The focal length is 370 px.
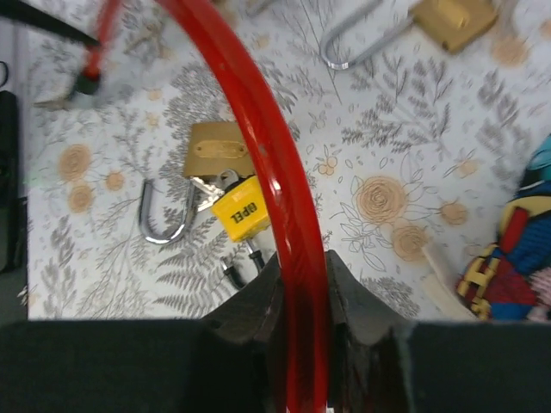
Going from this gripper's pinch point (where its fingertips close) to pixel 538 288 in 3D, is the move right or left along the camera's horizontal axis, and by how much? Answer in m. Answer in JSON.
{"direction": "right", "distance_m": 0.134}

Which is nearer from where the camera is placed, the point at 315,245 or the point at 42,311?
the point at 315,245

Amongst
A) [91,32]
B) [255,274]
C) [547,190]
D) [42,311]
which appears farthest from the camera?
[91,32]

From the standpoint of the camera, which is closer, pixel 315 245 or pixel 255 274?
pixel 315 245

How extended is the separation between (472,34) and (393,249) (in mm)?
184

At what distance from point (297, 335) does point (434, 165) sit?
225 millimetres

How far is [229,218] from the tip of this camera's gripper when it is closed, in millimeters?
154

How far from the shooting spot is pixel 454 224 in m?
0.27

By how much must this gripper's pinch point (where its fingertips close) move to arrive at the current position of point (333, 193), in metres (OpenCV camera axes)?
(0.035, -0.031, 0.153)

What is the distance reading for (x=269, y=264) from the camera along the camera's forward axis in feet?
0.40

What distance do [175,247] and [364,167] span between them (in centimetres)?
17.6

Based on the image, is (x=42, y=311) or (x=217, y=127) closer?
(x=217, y=127)

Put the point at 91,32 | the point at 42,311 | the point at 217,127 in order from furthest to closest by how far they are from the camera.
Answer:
the point at 91,32
the point at 42,311
the point at 217,127

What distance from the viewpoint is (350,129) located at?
310 millimetres

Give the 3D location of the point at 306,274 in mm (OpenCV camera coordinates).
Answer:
(9, 18, 101)

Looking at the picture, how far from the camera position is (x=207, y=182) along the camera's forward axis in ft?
1.09

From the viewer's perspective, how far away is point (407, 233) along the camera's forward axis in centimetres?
27.5

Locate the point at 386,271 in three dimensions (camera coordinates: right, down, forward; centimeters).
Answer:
(8.4, 4.9, 27.4)

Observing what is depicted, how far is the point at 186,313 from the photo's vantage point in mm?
315

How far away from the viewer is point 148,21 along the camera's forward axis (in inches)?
16.01

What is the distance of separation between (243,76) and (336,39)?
26.8 cm

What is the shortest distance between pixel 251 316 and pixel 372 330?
1.04 inches

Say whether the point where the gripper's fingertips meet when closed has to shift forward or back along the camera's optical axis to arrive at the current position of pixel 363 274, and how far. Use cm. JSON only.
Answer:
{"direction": "forward", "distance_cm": 13.0}

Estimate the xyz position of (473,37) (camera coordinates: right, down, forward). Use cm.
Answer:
(16.0, -13.7, 28.8)

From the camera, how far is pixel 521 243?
21.3cm

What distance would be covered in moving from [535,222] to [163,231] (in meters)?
0.29

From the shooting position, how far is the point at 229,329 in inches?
2.79
